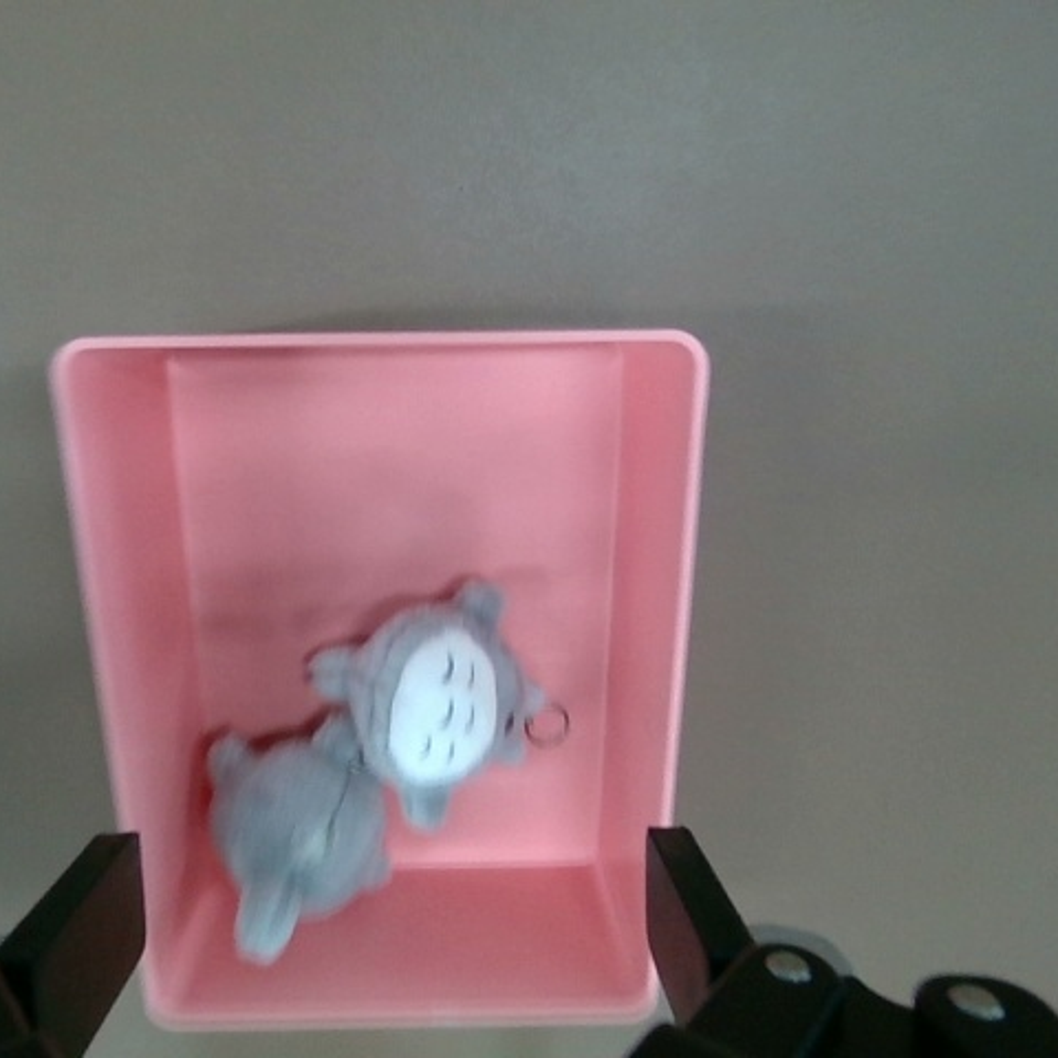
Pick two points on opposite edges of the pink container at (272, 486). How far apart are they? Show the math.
Real size ≈ 24.4 cm
Edge pixels: (98, 684), (682, 674)
Size in the image = √((682 − 98)² + (684 − 674)²) = 584 px
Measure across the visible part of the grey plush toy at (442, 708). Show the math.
Real size ≈ 8.7 cm
Edge pixels: (362, 746), (522, 672)
Size in the image = √((522 − 362)² + (746 − 672)²) = 176 px
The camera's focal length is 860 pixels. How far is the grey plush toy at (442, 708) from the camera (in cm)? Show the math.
Distance from the camera = focal length × real size / size in the image = 860 × 8.7 / 176 = 42.5 cm
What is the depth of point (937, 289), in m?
0.398
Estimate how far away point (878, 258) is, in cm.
39.3
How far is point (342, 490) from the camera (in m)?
0.425
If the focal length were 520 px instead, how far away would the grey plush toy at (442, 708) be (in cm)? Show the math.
Distance from the camera = focal length × real size / size in the image = 520 × 8.7 / 176 = 25.7 cm
